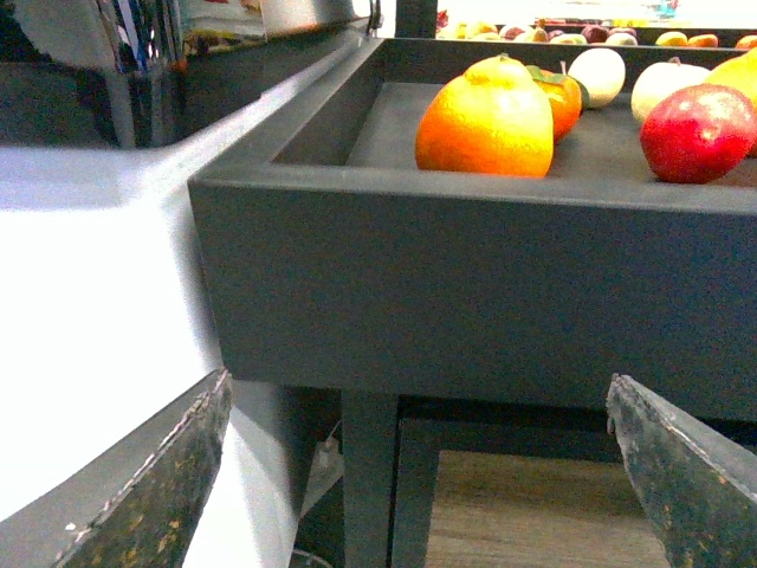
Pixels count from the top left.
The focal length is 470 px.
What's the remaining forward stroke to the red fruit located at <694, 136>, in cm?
23.8cm
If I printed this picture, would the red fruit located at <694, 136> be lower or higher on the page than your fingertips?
higher
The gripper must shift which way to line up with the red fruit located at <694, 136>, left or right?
right
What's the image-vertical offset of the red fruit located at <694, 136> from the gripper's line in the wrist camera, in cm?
0.2cm up
